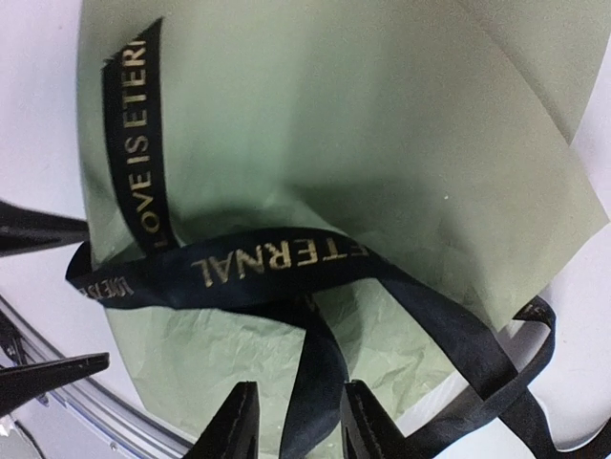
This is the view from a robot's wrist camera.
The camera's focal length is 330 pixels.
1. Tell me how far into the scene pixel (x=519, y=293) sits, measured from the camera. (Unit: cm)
It's about 12.5 cm away.
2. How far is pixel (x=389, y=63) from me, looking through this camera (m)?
0.105 m from the camera.
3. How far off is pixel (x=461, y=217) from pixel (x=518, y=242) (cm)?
Estimated: 3.1 cm.
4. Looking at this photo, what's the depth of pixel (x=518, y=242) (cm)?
The depth is 11.4 cm.
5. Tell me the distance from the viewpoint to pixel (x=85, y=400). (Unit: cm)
Estimated at 28.3 cm.
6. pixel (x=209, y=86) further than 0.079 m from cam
Yes
